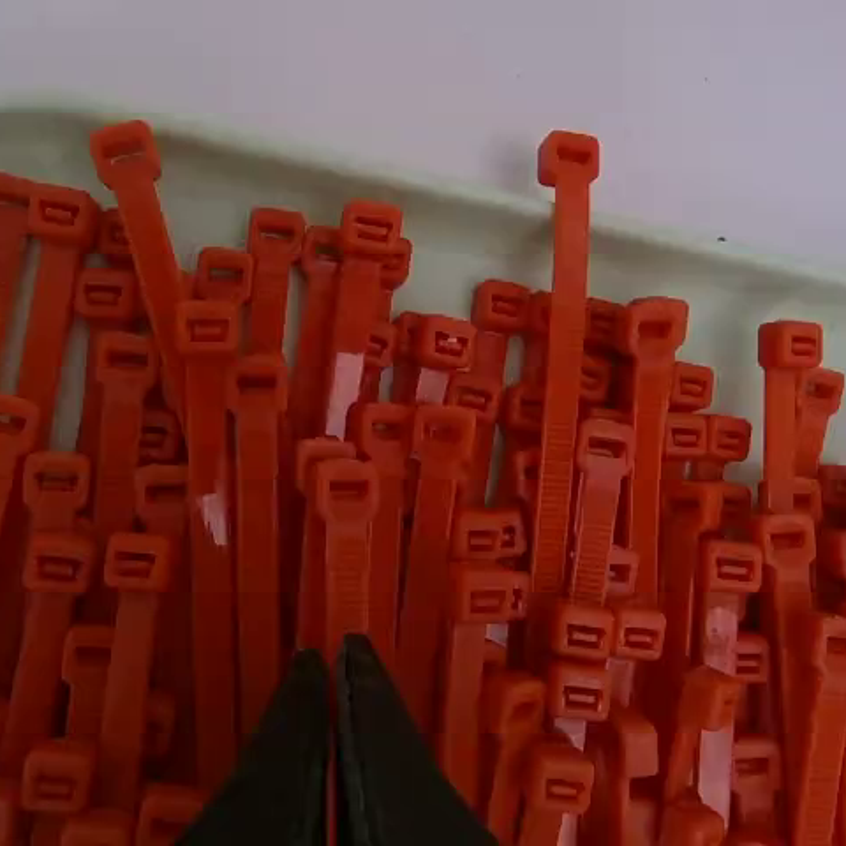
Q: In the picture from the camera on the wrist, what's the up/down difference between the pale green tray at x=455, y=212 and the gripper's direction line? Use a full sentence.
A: The up/down move of the end effector in its own frame that lines it up with the pale green tray at x=455, y=212 is 2.1 inches up.
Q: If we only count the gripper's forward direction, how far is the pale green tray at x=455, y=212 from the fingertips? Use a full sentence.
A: The forward distance from the fingertips along the gripper's pointing direction to the pale green tray at x=455, y=212 is 2.1 inches.
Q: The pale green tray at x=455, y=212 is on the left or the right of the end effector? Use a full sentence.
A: In this image, the pale green tray at x=455, y=212 sits on the gripper's right.
